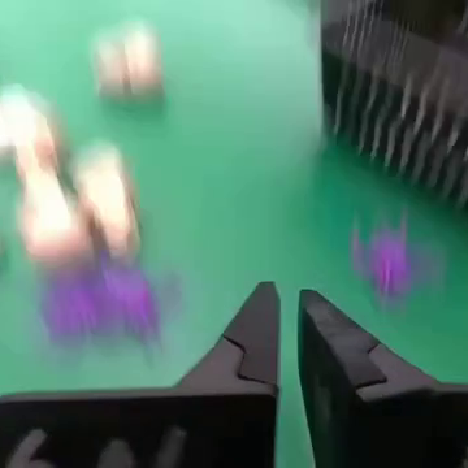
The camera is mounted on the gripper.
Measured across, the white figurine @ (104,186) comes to 2.0 cm.
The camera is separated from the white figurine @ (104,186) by 17.2 cm.
